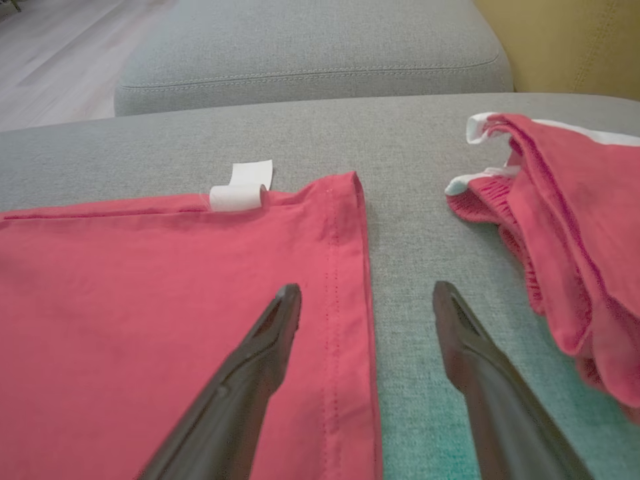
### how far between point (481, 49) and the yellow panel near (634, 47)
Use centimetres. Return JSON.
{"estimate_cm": 16.7}

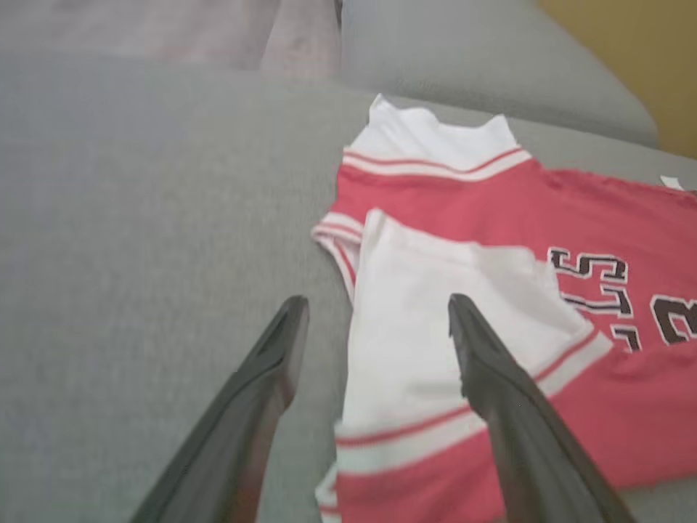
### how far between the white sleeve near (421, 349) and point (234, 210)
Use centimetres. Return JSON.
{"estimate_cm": 13.6}

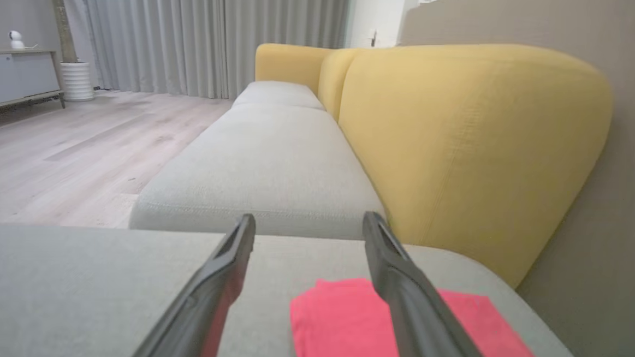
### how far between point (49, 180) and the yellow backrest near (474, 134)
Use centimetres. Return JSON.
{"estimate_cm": 167.2}

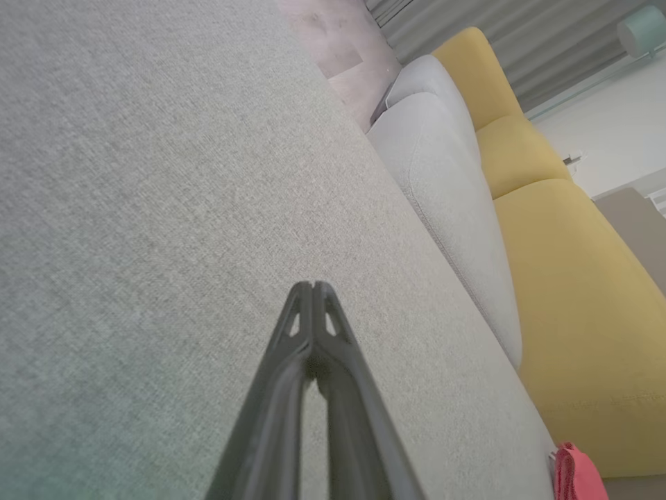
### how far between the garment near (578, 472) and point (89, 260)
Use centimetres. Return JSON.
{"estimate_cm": 56.3}

